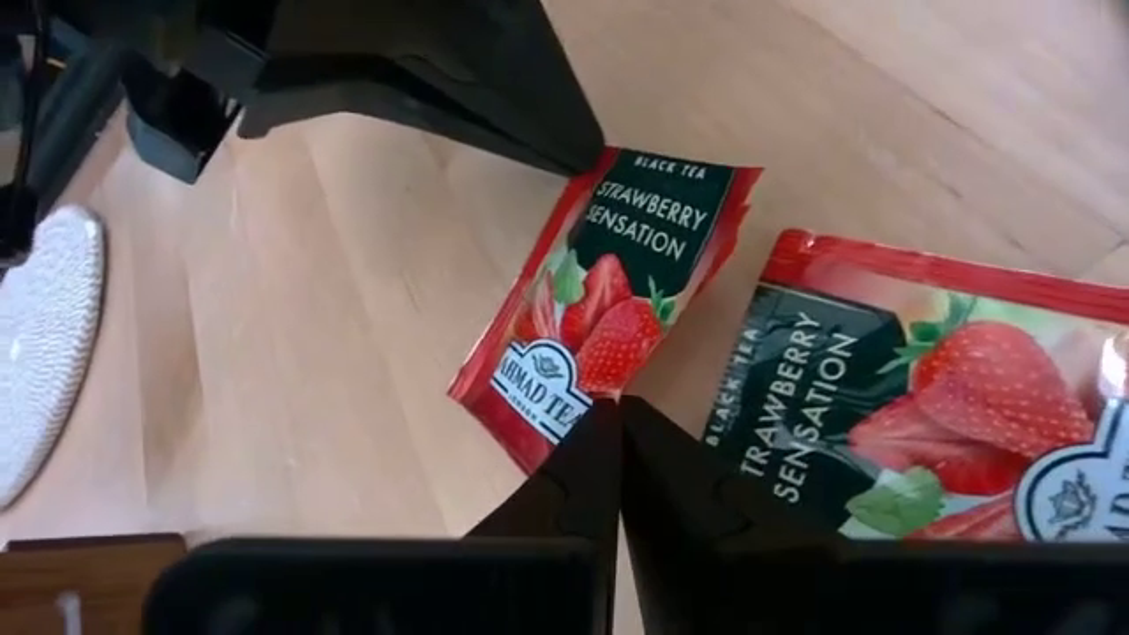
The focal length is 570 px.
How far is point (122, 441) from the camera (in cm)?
26.5
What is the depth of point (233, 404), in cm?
21.7
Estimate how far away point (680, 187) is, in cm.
12.5
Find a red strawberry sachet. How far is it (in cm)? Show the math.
Position in the image: (637, 239)
Edge pixels: (486, 425), (694, 162)
Apparent span = √((694 - 486)² + (425 - 162)²) = 335 px
Actual span ≈ 7.8 cm
Distance = focal length · actual span / apparent span = 570 · 7.8 / 335 = 13.3 cm
